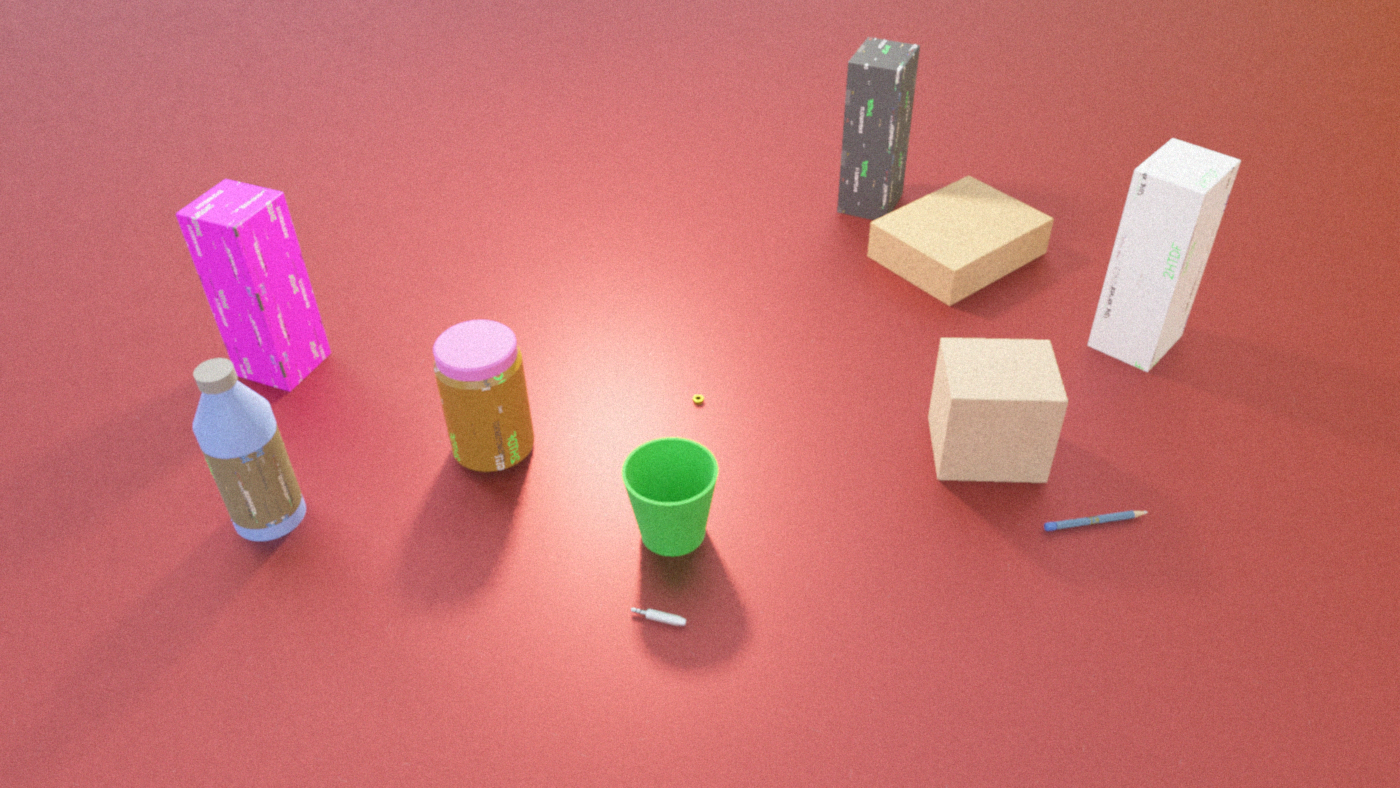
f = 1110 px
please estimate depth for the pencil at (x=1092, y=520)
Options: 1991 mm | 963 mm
963 mm

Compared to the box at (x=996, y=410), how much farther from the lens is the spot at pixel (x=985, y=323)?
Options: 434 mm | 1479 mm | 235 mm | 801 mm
235 mm

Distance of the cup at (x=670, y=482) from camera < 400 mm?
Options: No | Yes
No

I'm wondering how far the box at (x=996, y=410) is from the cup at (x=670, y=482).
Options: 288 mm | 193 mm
288 mm

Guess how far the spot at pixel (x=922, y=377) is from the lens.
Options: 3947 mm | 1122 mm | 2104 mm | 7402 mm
1122 mm

